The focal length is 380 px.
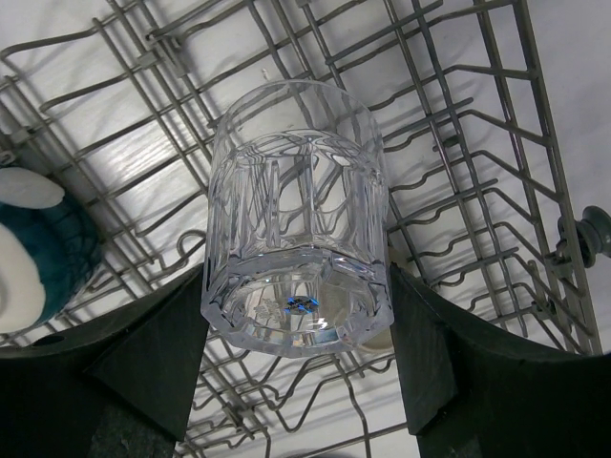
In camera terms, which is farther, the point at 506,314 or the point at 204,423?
the point at 204,423

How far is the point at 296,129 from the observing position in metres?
0.144

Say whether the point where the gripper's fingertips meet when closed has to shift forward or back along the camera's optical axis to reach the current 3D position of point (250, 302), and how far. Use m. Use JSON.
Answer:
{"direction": "back", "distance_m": 0.019}

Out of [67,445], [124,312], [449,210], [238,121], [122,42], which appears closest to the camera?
[67,445]

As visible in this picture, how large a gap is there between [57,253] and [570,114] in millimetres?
342

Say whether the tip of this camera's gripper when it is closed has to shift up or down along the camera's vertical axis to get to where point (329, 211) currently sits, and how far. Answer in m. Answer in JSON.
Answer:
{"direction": "up", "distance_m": 0.024}

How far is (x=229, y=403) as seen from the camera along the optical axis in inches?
13.82

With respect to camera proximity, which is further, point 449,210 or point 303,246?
point 449,210

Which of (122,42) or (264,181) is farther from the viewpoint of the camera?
(122,42)

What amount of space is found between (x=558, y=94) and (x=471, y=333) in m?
0.227

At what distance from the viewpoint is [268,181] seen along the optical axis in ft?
0.452

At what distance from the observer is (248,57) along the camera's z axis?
22.8cm

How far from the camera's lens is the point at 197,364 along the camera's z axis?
0.128m

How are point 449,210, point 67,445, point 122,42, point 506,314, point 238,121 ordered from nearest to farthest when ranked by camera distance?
point 67,445 → point 238,121 → point 122,42 → point 449,210 → point 506,314

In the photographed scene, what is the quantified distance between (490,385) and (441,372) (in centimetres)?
2.5

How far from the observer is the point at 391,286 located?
0.458ft

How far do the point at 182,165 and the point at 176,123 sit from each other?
0.028 meters

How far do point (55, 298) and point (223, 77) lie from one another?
0.589ft

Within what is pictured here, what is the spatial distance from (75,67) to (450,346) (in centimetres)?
26.5

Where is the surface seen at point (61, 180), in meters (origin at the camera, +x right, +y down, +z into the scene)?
(-0.174, -0.032, 0.258)

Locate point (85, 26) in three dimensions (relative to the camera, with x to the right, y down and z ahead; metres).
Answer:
(-0.136, -0.120, 0.222)

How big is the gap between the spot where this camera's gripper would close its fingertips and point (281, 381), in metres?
0.230

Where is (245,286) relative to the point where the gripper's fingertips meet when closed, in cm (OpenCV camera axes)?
(-1.7, 0.1, -2.4)

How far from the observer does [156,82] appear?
0.235 metres

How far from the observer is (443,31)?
0.221 m

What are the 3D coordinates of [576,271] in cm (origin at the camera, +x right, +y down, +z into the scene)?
(13.5, 2.3, 19.0)

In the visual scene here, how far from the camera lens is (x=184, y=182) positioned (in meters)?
0.263
